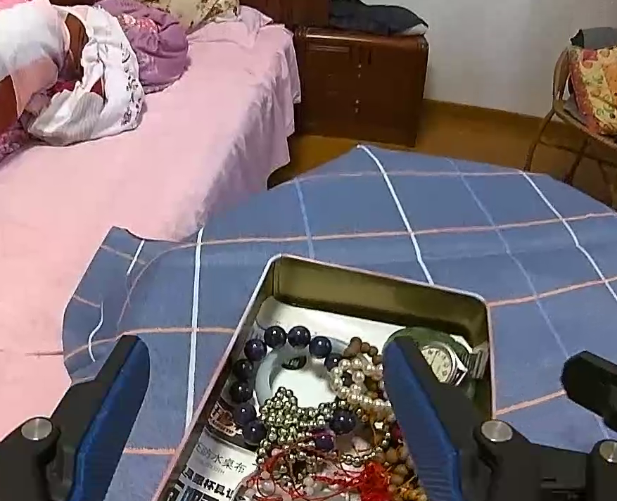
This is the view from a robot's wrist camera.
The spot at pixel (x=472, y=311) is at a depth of two hundred seventy-one millimetres.
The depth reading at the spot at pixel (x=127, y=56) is nine hundred twenty-one millimetres.
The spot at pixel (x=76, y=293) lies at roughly four hundred sixty-five millimetres from the camera.
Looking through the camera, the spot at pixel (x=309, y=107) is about one thousand seven hundred five millimetres away.
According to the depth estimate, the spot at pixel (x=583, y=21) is one thousand six hundred fifty-six millimetres from the camera.
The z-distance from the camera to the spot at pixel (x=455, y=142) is one thousand eight hundred fifty-six millimetres.
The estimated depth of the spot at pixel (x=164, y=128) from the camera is eight hundred fifty-nine millimetres.
